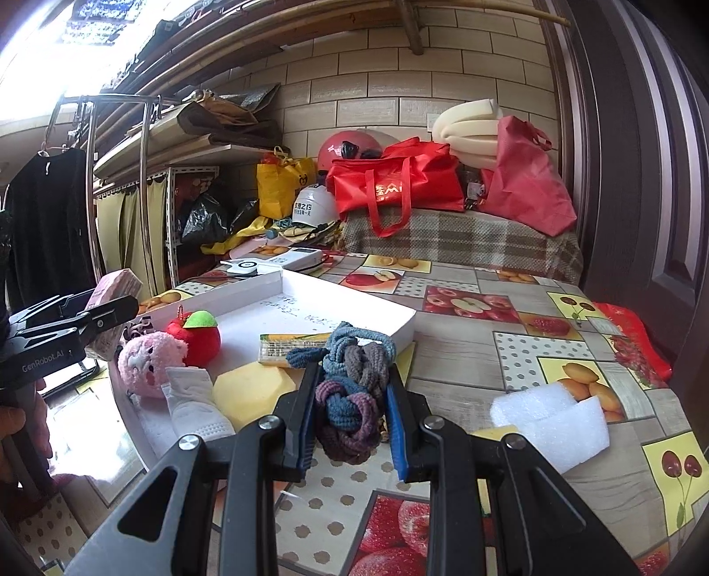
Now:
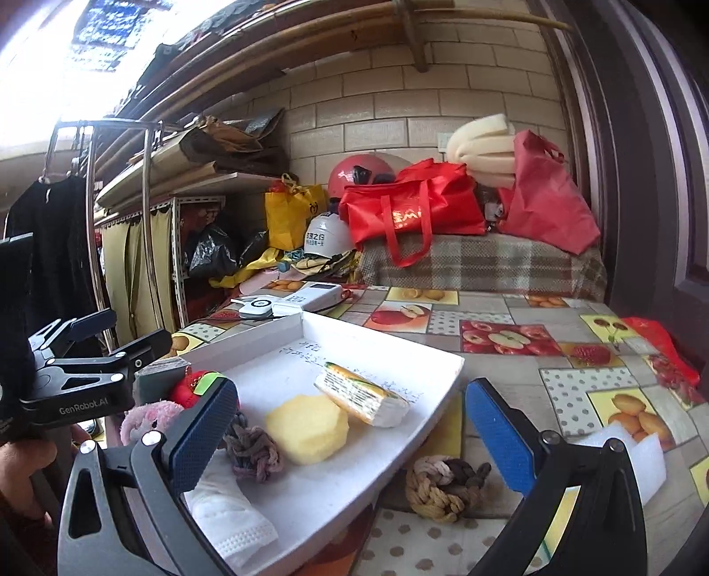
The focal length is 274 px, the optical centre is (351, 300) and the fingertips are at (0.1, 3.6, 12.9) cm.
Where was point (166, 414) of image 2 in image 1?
[160, 341]
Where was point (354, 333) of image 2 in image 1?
[326, 288]
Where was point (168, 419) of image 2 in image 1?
[161, 345]
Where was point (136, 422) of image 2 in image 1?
[134, 350]
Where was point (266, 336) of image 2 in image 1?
[248, 289]
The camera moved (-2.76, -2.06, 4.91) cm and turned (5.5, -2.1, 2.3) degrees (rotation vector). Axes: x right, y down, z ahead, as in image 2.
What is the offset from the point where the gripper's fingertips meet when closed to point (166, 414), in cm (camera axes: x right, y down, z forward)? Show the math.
Same point in image 1: (160, 341)
Lens distortion: too large to triangulate
Estimated depth ≈ 15.5 cm
Right of the camera ≈ -13.7 cm
Down from the camera ≈ 8.4 cm
Offset = (right, down, depth) − fingertips = (-13.7, 8.4, 15.5) − (0.1, 3.6, 12.9) = (-13.8, 4.8, 2.6) cm
Would closing now pinch that exact spot? no
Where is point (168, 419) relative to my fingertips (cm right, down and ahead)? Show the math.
Same point in image 1: (161, 345)
Lens distortion: too large to triangulate
Estimated depth ≈ 15.2 cm
Right of the camera ≈ -13.4 cm
Down from the camera ≈ 8.7 cm
Offset = (right, down, depth) − fingertips = (-13.4, 8.7, 15.2) − (0.1, 3.6, 12.9) = (-13.5, 5.1, 2.3) cm
Would closing now pinch that exact spot? no
